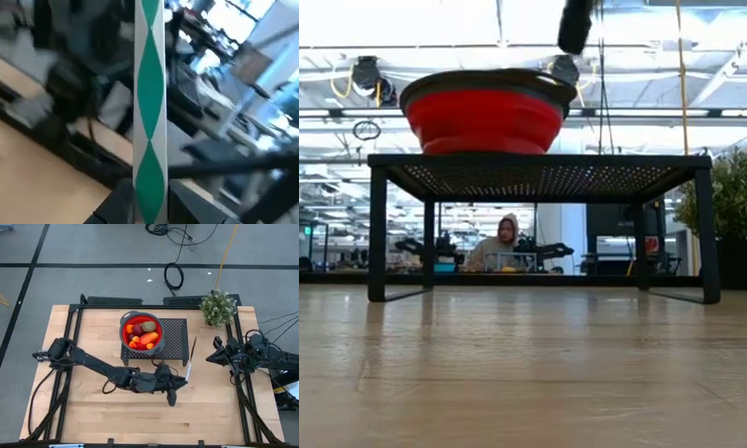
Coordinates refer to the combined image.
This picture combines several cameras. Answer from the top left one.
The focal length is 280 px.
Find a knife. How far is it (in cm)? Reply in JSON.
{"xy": [149, 113], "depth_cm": 9.7}
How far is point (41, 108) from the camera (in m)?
0.504
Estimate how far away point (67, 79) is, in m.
0.420
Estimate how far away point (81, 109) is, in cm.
44.4
